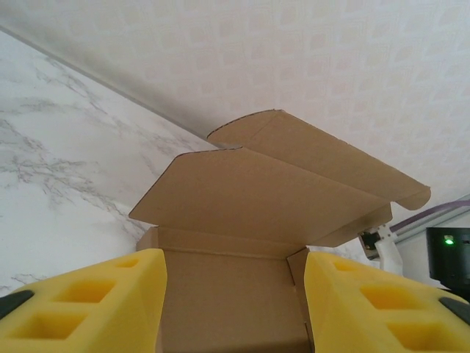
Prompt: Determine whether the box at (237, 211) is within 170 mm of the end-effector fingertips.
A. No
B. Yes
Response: A

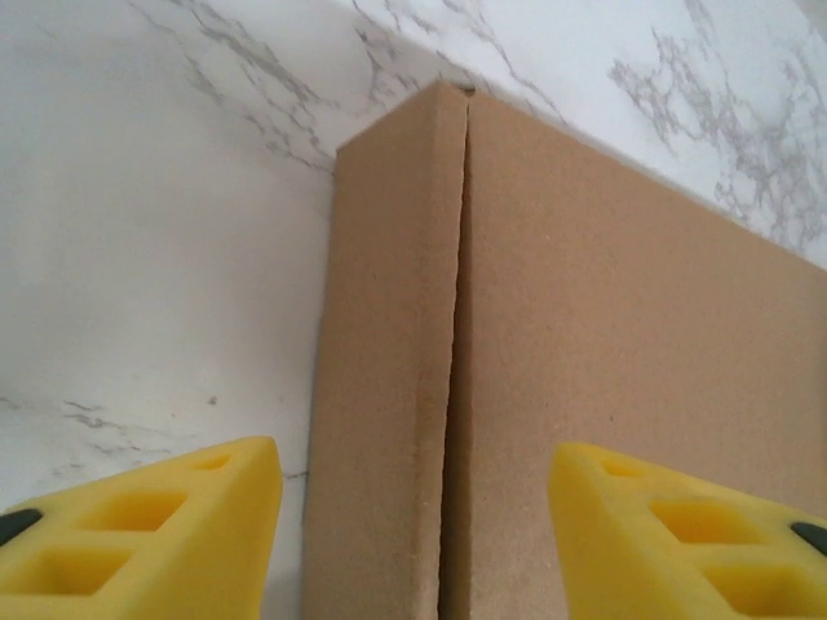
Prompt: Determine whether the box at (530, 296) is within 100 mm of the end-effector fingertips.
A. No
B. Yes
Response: B

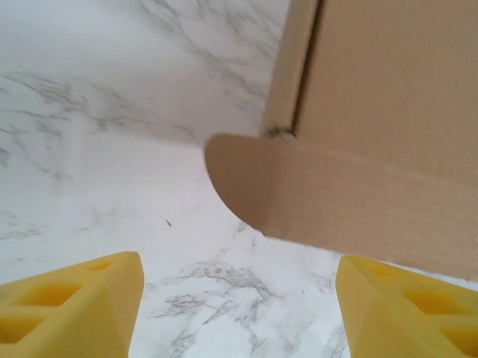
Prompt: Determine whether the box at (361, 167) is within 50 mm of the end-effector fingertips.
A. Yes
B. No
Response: B

